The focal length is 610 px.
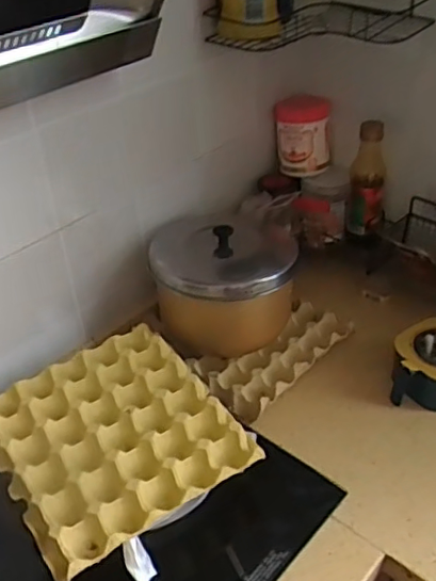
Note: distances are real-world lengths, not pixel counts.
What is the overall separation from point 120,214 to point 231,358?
29.6 cm

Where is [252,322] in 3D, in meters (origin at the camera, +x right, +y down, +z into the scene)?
(0.054, 0.051, 0.964)

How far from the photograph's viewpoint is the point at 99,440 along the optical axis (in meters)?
0.80

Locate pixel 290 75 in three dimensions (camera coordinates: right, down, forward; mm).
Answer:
(131, -387, 1113)

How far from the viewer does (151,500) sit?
74.5cm

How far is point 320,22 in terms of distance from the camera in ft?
3.19

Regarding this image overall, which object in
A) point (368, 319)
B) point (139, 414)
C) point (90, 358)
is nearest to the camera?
point (139, 414)

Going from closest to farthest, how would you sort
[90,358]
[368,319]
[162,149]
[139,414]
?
[139,414]
[90,358]
[162,149]
[368,319]

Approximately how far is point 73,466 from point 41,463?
0.04 meters

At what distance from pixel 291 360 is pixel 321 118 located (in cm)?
45.6

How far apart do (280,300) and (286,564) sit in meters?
0.39

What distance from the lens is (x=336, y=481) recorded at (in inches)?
33.75

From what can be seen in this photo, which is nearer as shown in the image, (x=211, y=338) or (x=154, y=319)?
(x=211, y=338)

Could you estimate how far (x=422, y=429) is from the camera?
91.7cm

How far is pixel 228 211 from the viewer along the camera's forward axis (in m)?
1.18

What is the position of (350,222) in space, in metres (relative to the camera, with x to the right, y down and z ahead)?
(0.248, -0.128, 1.149)

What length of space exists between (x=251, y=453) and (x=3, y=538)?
0.47 metres

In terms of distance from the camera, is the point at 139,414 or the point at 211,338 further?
the point at 211,338

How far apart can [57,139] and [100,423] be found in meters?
0.39

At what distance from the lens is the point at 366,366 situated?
3.466 feet

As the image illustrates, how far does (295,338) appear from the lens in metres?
1.04

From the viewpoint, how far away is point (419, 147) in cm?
107.1

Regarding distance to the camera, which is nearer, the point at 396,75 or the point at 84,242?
the point at 84,242
